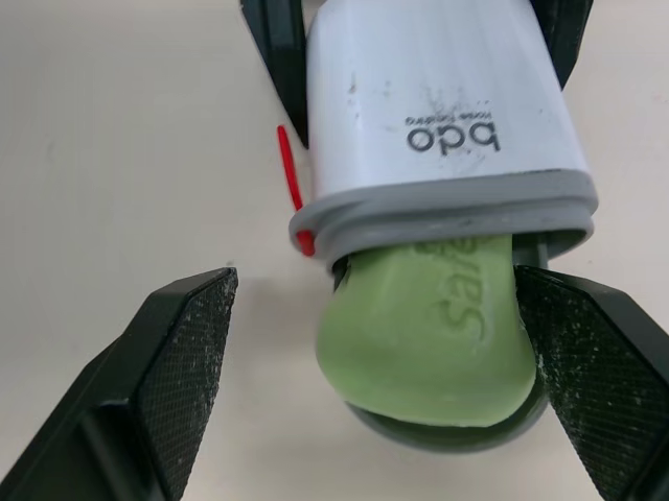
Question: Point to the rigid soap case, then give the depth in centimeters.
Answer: (439, 104), 9 centimeters

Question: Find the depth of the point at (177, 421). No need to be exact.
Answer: About 7 centimeters.

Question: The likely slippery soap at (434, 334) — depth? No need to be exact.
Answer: About 8 centimeters.

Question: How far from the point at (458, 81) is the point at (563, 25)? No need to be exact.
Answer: About 4 centimeters.

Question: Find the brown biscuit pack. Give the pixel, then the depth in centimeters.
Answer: I don't see a brown biscuit pack.

